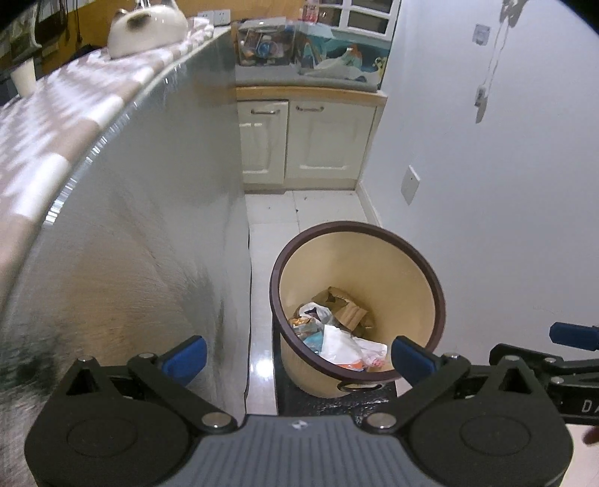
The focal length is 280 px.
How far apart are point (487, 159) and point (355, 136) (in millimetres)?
675

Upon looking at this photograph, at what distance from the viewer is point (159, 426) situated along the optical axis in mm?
52

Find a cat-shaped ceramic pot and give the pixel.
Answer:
[149, 29]

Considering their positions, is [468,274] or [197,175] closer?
[197,175]

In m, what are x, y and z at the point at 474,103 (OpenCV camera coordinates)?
(0.414, -0.399, 0.471)

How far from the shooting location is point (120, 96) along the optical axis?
13.5cm

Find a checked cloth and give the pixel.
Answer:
[56, 112]

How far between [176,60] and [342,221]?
0.33 meters

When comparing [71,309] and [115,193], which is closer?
[71,309]

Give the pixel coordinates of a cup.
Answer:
(24, 76)

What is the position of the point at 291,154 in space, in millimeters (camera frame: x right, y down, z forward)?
(-34, -492, 1093)

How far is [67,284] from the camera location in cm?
9.1

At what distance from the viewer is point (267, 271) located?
100.2cm

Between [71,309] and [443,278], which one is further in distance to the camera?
[443,278]

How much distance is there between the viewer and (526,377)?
6.5 centimetres

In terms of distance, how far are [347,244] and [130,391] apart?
41.3cm

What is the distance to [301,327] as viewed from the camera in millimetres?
541

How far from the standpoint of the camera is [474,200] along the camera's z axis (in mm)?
556

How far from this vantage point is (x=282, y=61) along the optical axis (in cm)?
92.4

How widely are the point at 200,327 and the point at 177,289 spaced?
9.4cm
